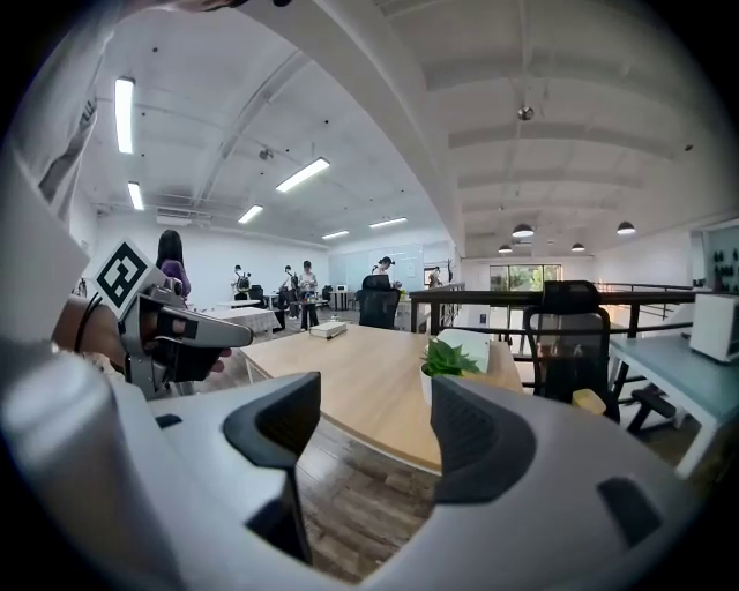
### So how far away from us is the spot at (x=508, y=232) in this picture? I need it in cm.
It's 544.6 cm away.

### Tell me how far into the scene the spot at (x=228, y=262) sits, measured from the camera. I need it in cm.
Roughly 434.2 cm from the viewpoint.

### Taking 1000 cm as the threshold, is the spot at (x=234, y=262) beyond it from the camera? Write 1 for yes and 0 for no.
0

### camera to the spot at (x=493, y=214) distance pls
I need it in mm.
Close to 4682 mm.

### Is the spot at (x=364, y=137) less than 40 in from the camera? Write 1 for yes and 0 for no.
0

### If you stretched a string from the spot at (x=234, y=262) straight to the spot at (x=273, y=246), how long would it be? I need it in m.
Straight line: 1.440 m.

